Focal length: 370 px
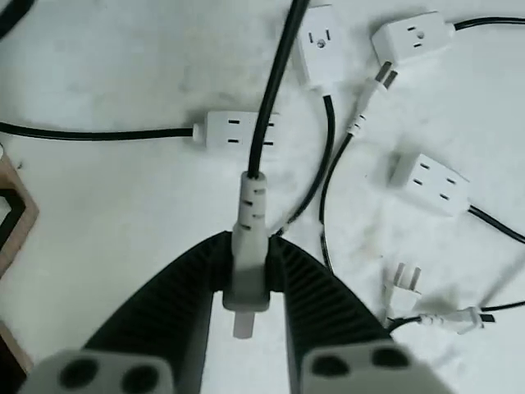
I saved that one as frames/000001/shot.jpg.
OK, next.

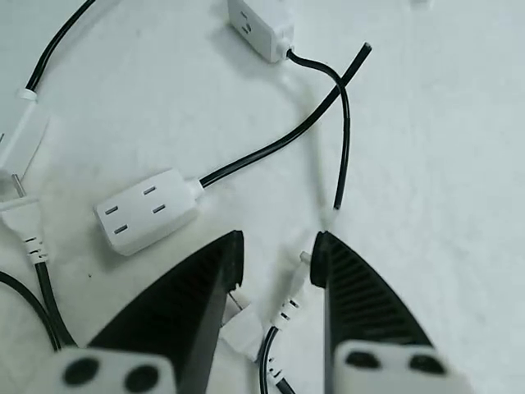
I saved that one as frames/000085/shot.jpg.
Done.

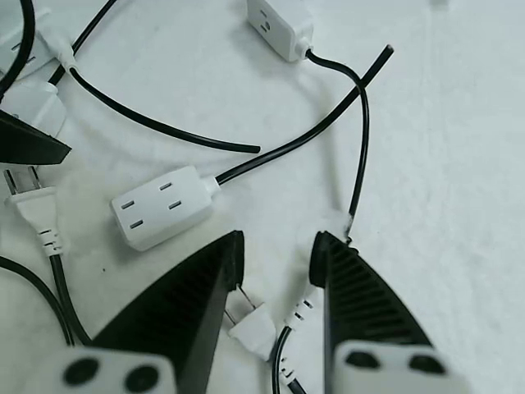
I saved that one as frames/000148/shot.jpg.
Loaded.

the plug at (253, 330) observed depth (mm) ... 179
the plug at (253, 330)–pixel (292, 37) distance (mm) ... 166
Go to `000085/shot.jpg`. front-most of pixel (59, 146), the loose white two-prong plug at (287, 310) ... loose white two-prong plug at (287, 310)
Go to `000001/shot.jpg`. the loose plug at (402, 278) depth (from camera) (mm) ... 262
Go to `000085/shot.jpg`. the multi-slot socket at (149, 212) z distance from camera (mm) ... 192
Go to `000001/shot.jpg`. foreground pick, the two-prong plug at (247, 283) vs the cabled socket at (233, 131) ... two-prong plug
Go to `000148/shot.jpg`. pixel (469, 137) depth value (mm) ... 223
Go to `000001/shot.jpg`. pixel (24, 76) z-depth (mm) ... 227
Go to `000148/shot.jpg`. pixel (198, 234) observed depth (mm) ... 207
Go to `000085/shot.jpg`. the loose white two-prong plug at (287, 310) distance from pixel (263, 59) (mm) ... 161
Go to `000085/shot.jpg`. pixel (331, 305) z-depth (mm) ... 98
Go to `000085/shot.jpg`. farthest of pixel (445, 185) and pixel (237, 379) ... pixel (445, 185)
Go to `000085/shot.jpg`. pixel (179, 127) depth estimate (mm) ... 230
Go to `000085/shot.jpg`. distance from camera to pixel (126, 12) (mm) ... 259
